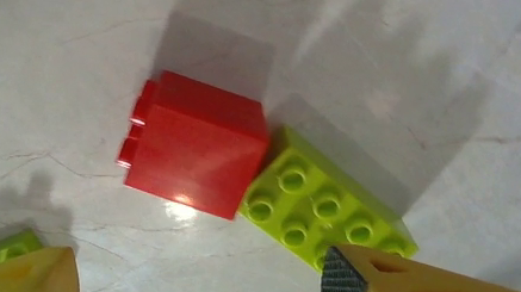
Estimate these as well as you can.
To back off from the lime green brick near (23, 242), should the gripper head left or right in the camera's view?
Right.
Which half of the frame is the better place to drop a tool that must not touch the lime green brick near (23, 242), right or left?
Right.
